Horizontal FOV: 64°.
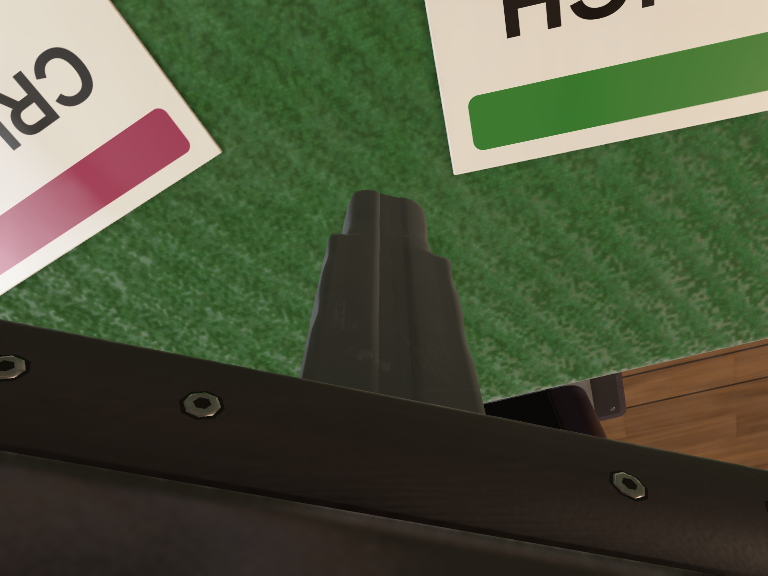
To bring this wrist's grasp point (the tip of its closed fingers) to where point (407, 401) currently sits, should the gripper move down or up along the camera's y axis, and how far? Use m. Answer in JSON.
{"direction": "down", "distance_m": 0.031}

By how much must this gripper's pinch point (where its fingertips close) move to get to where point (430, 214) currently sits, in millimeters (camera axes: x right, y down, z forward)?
(33, -34, 242)

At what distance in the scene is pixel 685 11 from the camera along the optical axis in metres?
0.364

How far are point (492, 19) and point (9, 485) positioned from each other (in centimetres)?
37.2

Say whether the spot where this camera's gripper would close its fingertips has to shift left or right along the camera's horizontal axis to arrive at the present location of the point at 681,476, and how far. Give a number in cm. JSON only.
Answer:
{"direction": "right", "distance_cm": 3.9}

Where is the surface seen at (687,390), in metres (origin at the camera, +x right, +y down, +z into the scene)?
(0.688, 0.232, 1.401)

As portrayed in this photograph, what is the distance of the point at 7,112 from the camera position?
0.390m

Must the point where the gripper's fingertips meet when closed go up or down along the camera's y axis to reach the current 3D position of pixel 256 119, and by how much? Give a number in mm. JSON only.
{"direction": "up", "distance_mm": 91}

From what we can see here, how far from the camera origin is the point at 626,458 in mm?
78

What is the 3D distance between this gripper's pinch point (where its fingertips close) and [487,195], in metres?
0.251

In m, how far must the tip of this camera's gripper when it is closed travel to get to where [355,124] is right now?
0.231

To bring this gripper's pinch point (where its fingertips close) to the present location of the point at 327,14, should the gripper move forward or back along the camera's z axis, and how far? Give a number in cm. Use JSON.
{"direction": "forward", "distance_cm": 18.2}

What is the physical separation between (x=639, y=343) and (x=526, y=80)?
0.737ft

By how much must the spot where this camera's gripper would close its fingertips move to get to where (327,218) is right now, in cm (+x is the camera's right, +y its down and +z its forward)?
(-3.8, -3.1, 24.3)

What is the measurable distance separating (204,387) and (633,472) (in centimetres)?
5.3

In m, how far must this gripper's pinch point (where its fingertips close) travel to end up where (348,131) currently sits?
0.232

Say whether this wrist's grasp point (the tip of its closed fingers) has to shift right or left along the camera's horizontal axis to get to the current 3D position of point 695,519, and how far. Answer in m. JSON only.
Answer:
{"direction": "right", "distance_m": 0.037}

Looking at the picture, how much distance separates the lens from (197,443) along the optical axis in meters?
0.063

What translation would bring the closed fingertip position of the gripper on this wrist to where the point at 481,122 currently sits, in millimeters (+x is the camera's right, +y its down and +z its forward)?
(63, -89, 210)

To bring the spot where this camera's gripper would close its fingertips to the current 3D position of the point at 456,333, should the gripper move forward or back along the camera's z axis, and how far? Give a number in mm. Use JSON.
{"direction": "back", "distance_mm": 67}
